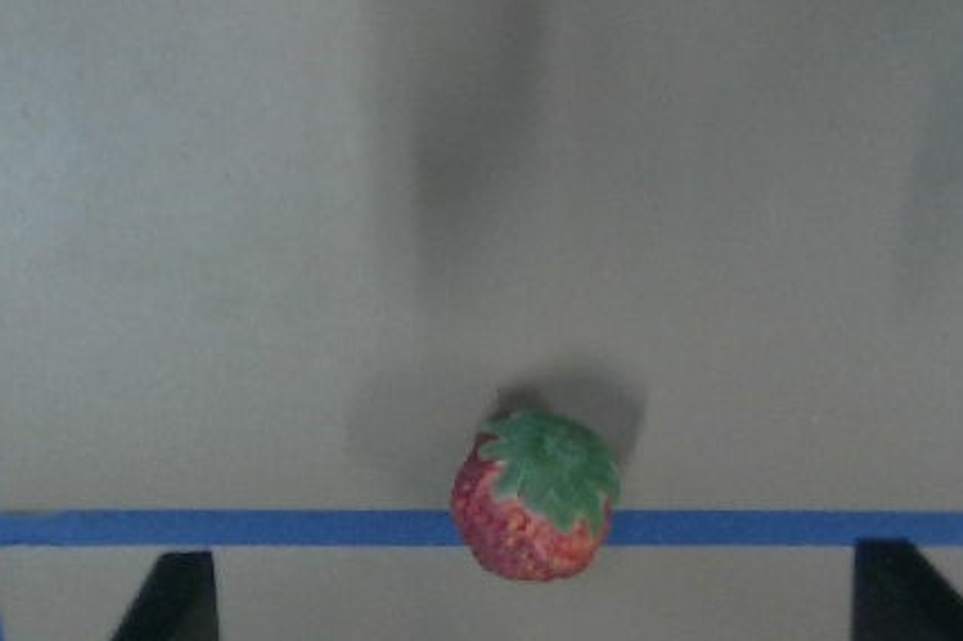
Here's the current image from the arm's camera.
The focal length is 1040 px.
Operator: What distance along the pointing axis separates the jaws from the small red strawberry, in meters?
Robot: approximately 0.040 metres
Operator: how far left or right do the fingers have to go to be in line with the small red strawberry
Use meters.
Robot: right 0.005 metres
